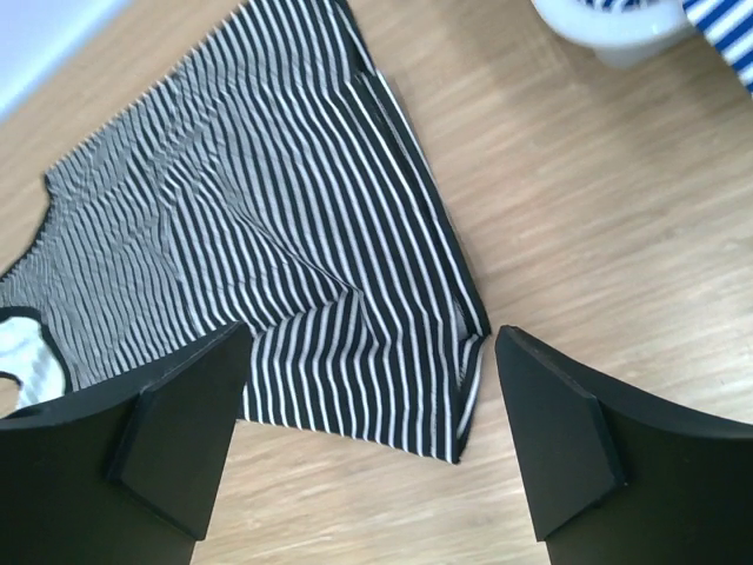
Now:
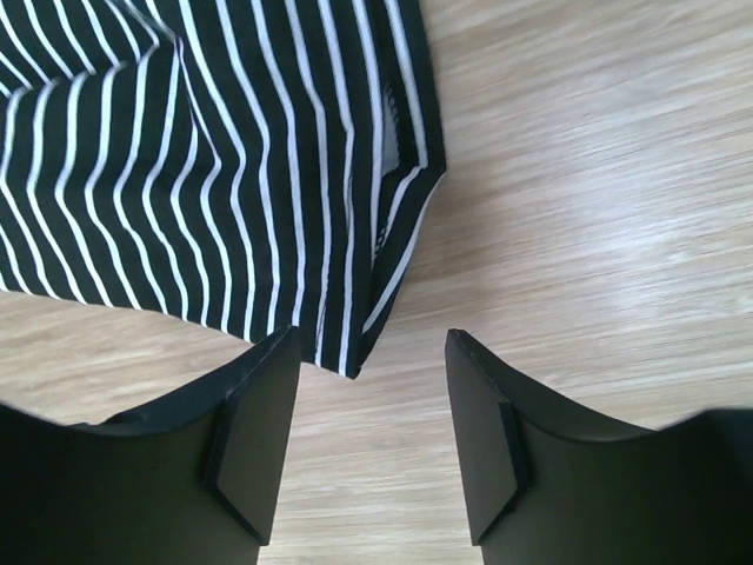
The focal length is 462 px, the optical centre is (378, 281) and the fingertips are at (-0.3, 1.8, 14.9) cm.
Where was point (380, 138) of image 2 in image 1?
[454, 322]
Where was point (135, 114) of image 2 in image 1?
[335, 324]
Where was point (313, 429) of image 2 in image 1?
[429, 512]
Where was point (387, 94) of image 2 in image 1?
[457, 304]
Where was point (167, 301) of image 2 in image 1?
[344, 425]
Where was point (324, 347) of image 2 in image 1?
[437, 443]
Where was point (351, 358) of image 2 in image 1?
[454, 449]
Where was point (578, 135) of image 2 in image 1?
[555, 314]
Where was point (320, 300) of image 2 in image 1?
[432, 414]
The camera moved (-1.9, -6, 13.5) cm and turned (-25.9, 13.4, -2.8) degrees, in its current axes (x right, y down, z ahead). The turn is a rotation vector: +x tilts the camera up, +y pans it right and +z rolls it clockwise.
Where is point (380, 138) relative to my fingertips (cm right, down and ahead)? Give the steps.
Same point in image 1: (454, 322)
Lens distortion: small
With the camera's turn undone = (454, 322) rotated by (25.9, -13.4, 2.8) degrees = (348, 106)
Disparity in x = 348 - 380 = -32 px
Pixels from centre = 348 - 378 = -30 px
Depth = (focal length * move right - pixels from centre * move ahead) / disparity = (462 * (-1.9) - (-30) * 13.5) / (-32) = (-877.8 - (-405)) / (-32) = -472.8 / (-32) = 14.8 cm
Right of the camera = (x - centre x) * depth / focal length = (380 - 378) * 14.8 / 462 = 0.1 cm
Down from the camera = (y - centre y) * depth / focal length = (138 - 281) * 14.8 / 462 = -4.6 cm
Offset = (right, down, depth) - fingertips = (0.1, -4.6, 14.8) - (-0.3, 1.8, 14.9) = (0.4, -6.4, -0.1) cm
Between the fingers? no
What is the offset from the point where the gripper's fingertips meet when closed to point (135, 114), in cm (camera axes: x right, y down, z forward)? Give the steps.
Same point in image 1: (335, 324)
Lens distortion: small
With the camera's turn undone = (335, 324) rotated by (25.9, -13.4, 2.8) degrees = (216, 97)
Disparity in x = 216 - 135 = 81 px
Pixels from centre = 216 - 378 = -162 px
Depth = (focal length * move right - pixels from centre * move ahead) / disparity = (462 * (-1.9) - (-162) * 13.5) / 81 = (-877.8 - (-2187)) / 81 = 1309.2 / 81 = 16.2 cm
Right of the camera = (x - centre x) * depth / focal length = (135 - 378) * 16.2 / 462 = -8.5 cm
Down from the camera = (y - centre y) * depth / focal length = (114 - 281) * 16.2 / 462 = -5.9 cm
Offset = (right, down, depth) - fingertips = (-8.5, -5.9, 16.2) - (-0.3, 1.8, 14.9) = (-8.2, -7.7, 1.3) cm
Between the fingers? no
